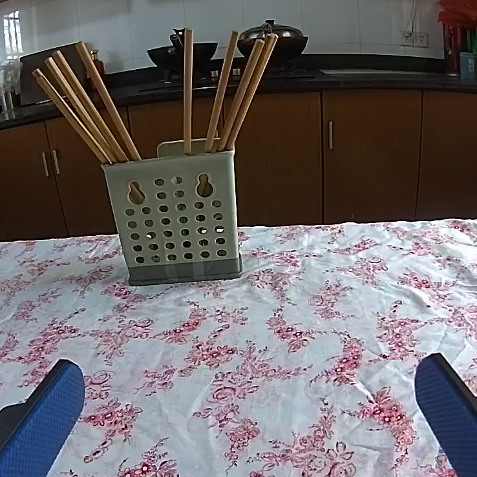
Does the utensil holder measure less than 0.09 metres from side to side?
Answer:
no
I'd like the distance from the camera to the utensil holder.
Answer:
0.388 metres
